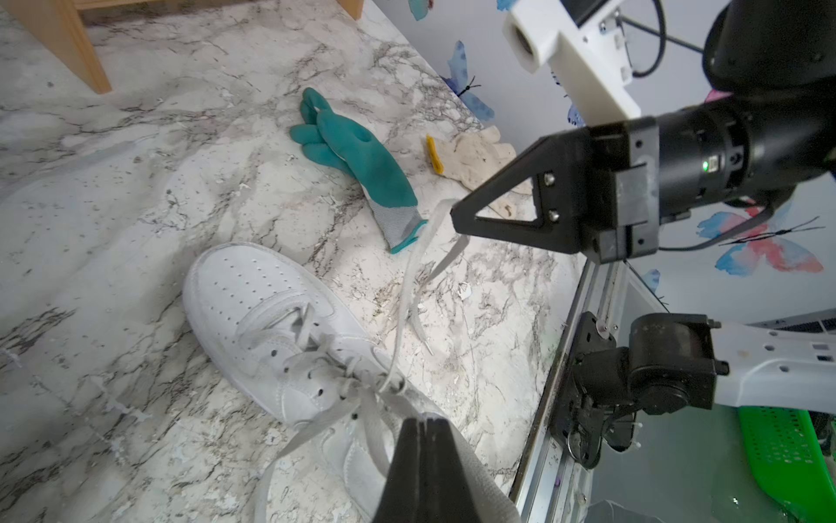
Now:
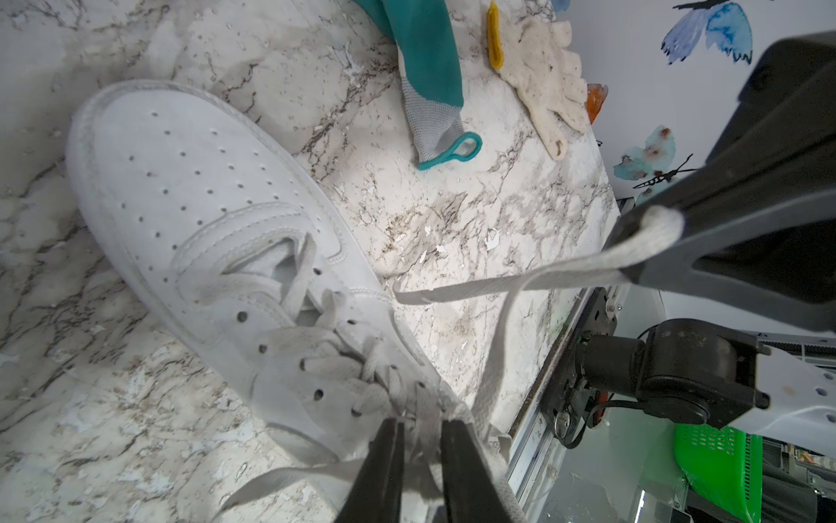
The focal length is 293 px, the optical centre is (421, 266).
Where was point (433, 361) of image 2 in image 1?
[428, 394]
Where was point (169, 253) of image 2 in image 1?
[235, 327]
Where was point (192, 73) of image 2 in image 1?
[241, 234]
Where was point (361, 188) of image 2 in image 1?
[351, 275]
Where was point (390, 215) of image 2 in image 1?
[375, 289]
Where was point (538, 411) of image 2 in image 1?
[549, 435]
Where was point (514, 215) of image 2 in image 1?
[480, 268]
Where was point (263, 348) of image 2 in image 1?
[286, 369]
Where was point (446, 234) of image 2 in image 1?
[423, 294]
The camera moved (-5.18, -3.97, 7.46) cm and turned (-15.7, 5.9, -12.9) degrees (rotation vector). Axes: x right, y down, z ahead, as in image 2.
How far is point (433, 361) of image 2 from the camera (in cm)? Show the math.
Match in image 1: (428, 394)
Lens distortion: small
Without the rotation = (428, 394) rotated by (15.7, -5.9, 12.9) degrees = (380, 303)
Shift in y = 303 - 361 = -58 px
Pixels from centre = 303 - 266 = 37 px
Depth = (focal length * move down - pixels from centre * move ahead) / shift = (293 * (-3.97) - 37 * 7.46) / (-58) = (-1163.21 - 276.02) / (-58) = -1439.23 / (-58) = 24.8 cm
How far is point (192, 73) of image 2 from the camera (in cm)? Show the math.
Match in image 1: (241, 234)
Lens distortion: small, but non-square pixels can throw off triangulation
Depth by eye ~ 15.9 cm
